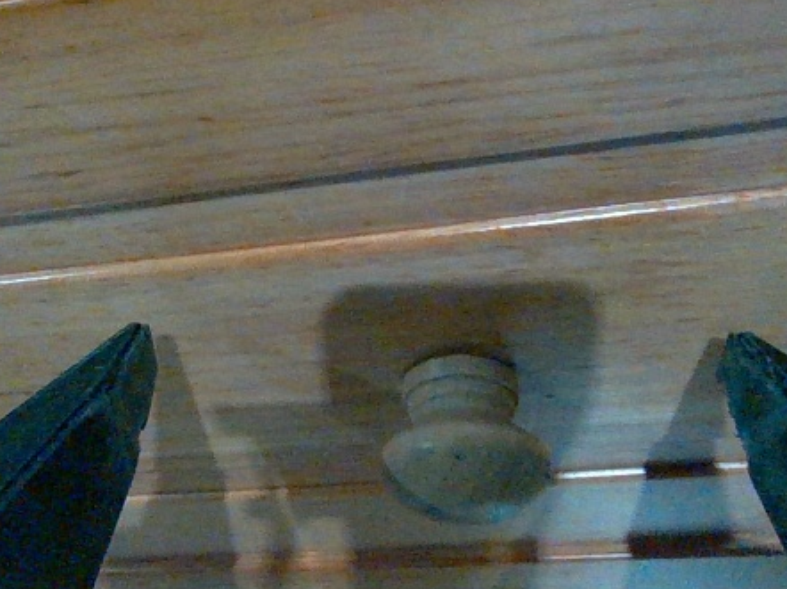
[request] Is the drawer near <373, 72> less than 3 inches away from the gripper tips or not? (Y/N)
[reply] Y
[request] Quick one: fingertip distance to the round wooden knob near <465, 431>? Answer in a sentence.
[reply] From the fingertips, the distance to the round wooden knob near <465, 431> comes to 1.1 centimetres.
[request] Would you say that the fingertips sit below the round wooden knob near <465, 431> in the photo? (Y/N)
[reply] N.
